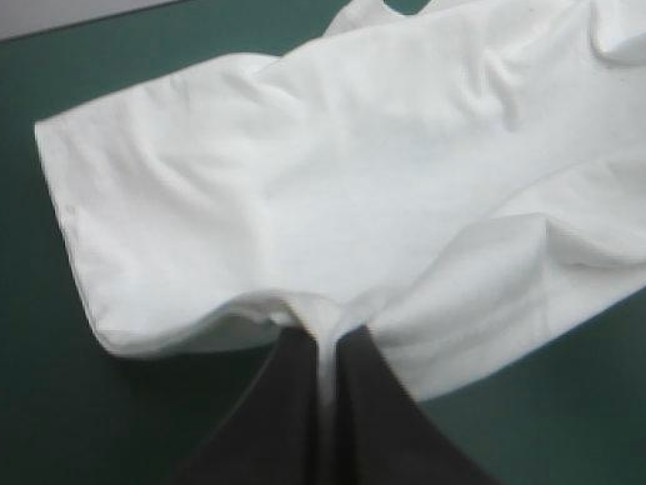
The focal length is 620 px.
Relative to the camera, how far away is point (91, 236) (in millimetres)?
334

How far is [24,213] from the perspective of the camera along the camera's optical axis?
0.341 m

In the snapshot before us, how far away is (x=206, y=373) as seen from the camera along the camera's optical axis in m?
0.331

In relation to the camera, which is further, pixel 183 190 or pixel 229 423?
pixel 183 190

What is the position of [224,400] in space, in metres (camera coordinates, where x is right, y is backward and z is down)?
(-0.051, -0.327, 0.082)

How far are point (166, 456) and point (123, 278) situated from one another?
0.093 m

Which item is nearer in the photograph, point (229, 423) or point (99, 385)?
point (229, 423)

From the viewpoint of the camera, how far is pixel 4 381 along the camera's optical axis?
0.309 metres

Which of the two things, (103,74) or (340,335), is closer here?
(340,335)

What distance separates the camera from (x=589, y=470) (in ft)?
1.137

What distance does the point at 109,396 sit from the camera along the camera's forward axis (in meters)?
0.318

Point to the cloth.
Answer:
(342,188)

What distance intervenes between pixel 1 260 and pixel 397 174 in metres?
0.224

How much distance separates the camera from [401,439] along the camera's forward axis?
0.260 feet

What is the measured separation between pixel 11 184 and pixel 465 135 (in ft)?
0.877

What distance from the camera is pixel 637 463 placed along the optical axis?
0.353 meters

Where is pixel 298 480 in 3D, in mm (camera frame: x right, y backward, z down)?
(-3, -72, 27)

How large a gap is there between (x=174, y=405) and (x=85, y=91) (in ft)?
0.650
